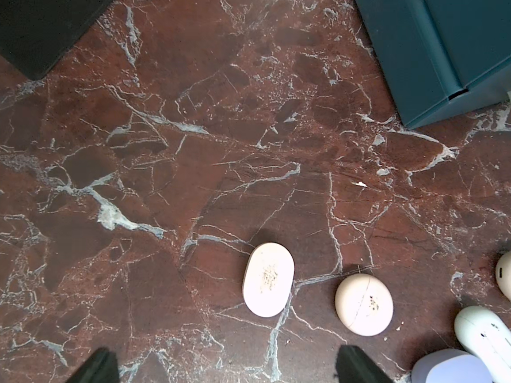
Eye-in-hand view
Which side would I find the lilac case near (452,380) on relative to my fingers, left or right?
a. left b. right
b
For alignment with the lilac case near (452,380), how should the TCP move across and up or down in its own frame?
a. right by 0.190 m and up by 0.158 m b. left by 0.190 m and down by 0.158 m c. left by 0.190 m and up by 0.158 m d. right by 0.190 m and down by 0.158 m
d
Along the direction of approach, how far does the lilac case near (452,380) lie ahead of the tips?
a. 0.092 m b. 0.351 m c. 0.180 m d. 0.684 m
a
